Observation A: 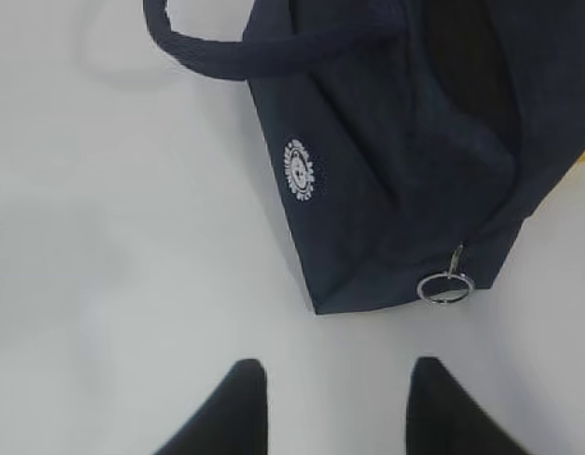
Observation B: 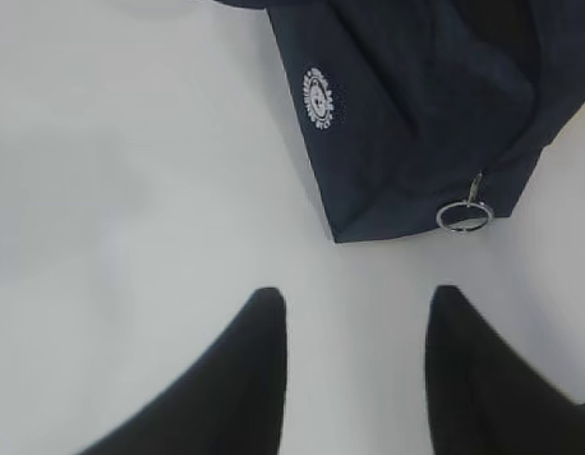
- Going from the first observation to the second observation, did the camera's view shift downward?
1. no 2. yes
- 2. yes
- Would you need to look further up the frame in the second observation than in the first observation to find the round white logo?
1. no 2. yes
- 2. yes
